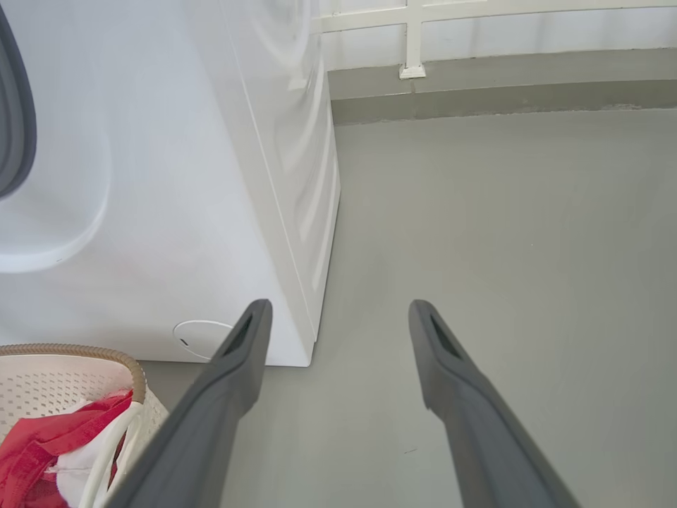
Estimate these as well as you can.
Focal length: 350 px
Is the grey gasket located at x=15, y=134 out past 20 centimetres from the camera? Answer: yes
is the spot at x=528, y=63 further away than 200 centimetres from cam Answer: no
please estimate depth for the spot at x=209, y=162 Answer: 24.6 centimetres
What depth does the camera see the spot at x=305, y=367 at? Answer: 45.9 centimetres
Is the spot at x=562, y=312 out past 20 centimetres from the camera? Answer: yes
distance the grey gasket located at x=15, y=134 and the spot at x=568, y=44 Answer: 133.9 centimetres
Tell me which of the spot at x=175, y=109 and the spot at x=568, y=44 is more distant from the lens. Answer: the spot at x=568, y=44
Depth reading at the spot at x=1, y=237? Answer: 34.8 centimetres
